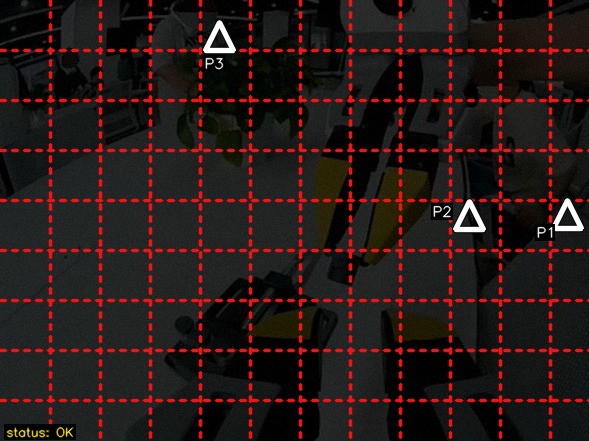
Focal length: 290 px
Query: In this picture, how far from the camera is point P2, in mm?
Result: about 468 mm
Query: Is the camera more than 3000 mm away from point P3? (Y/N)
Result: N
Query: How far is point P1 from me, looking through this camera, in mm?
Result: about 201 mm
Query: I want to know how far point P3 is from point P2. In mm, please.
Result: about 1562 mm
